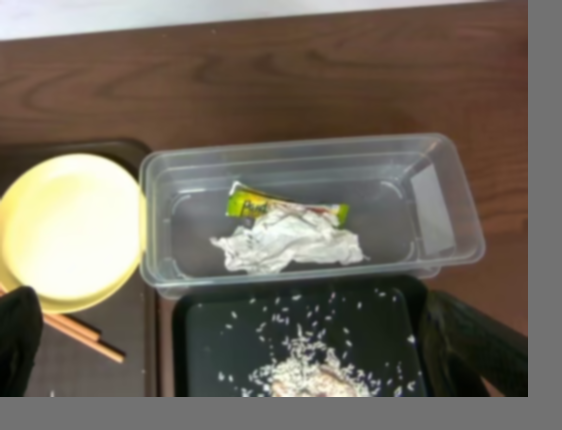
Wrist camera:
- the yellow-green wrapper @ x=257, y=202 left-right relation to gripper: right
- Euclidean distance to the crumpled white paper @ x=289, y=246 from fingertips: 34.3 cm
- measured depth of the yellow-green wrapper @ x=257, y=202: 45.2 cm
